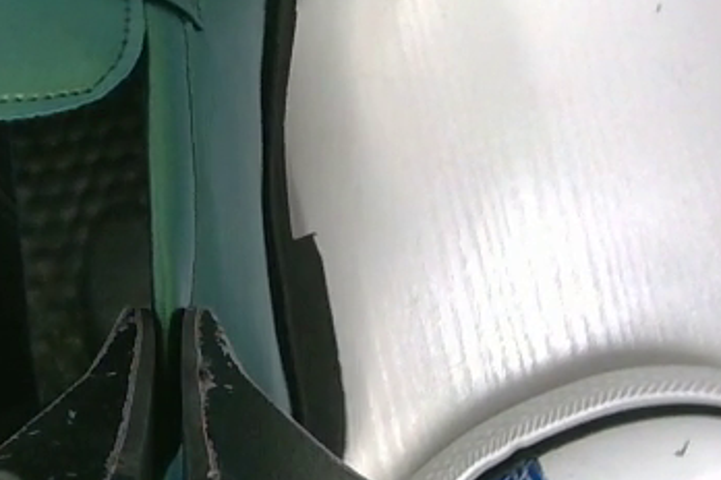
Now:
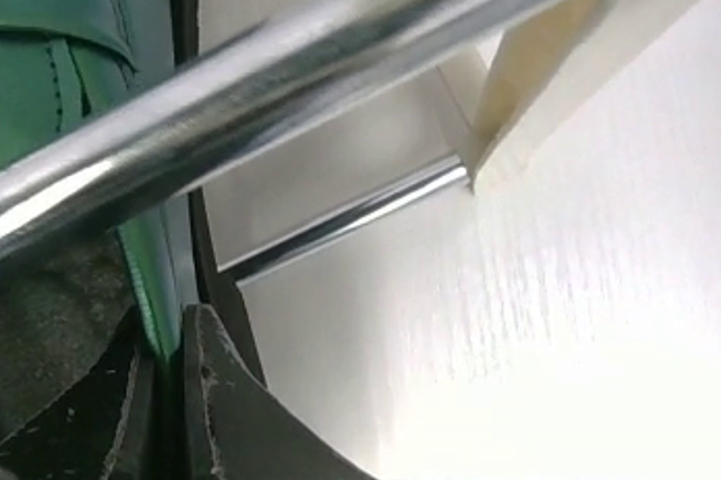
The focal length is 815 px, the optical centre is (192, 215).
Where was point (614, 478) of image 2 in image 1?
[551, 158]
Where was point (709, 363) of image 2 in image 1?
[632, 33]
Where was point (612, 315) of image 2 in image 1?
[536, 1]
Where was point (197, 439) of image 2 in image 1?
on the gripper
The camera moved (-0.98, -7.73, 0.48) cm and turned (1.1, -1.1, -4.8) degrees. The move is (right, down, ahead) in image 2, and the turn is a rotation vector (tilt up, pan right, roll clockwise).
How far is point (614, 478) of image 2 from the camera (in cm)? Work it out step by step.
Match in image 1: (551, 158)
Lens distortion: small
Corrected for the turn = (551, 158) rotated by (-1.1, 1.1, 4.8) degrees = (572, 204)
Shift in y = 204 - 478 = -274 px
Pixels from centre = 204 - 215 = -11 px
Depth = (focal length · move down - pixels from centre · move ahead) / shift = (815 · (-7.73) - (-11) · 0.48) / (-274) = (-6299.95 - (-5.28)) / (-274) = -6294.67 / (-274) = 23.0 cm
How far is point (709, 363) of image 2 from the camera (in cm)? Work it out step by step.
Match in image 1: (632, 33)
Lens distortion: too large to triangulate
Depth by eye ≈ 22.1 cm
